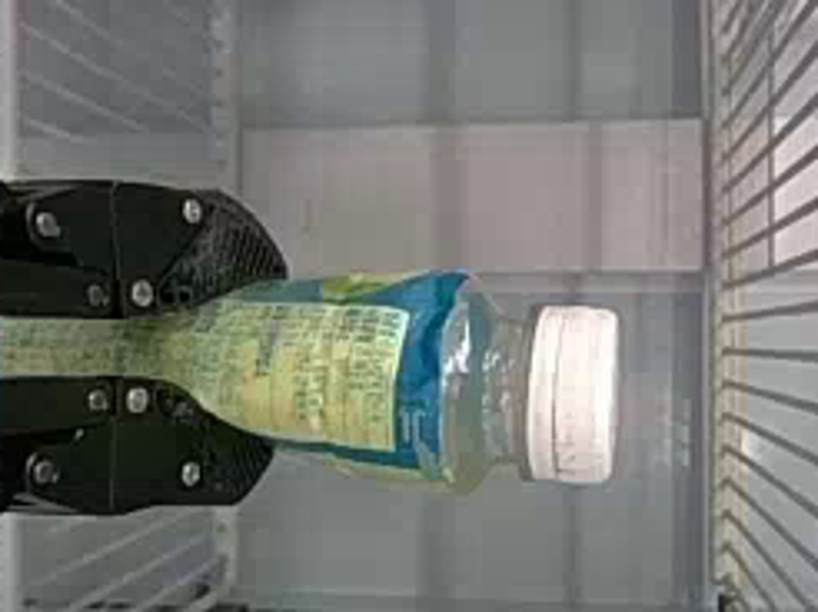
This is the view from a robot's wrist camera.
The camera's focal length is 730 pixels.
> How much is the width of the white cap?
1.8 cm.
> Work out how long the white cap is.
3.8 cm.
